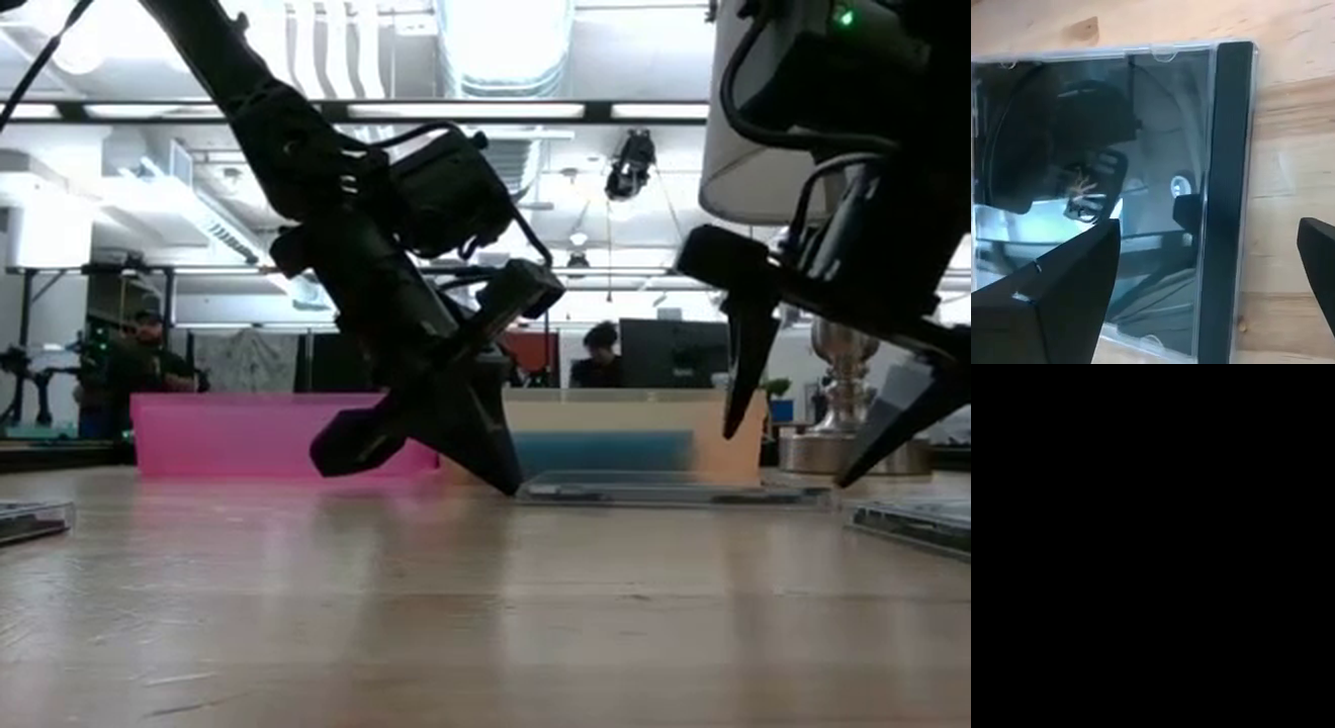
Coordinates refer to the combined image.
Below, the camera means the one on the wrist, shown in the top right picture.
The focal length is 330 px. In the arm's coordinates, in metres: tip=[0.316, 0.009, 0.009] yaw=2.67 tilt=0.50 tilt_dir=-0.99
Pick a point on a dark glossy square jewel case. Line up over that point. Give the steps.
Dark glossy square jewel case: pixel (1097, 172)
Where the gripper would land: (1232, 223)
Error right in the picture ≈ -0.061 m
Error up in the picture ≈ 0.017 m
Picture right, in the arm's axes = (cos(yaw), sin(yaw)) = (cos(2.67), sin(2.67)) = (-0.891, 0.454)
Picture up, in the arm's axes = (-sin(yaw), cos(yaw)) = (-0.454, -0.891)
Move = error right * picture right + error up * picture up = -0.061 * (-0.891, 0.454) + 0.017 * (-0.454, -0.891) = (0.047, -0.043) m
Goal = tip + move = (0.316, 0.009) + (0.047, -0.043) = (0.363, -0.034) m
Distance to move = sqrt(0.047^2 + (-0.043)^2) = 0.064 m
Already lined up (within 0.02 m)? 0.064 >= 0.02, so no
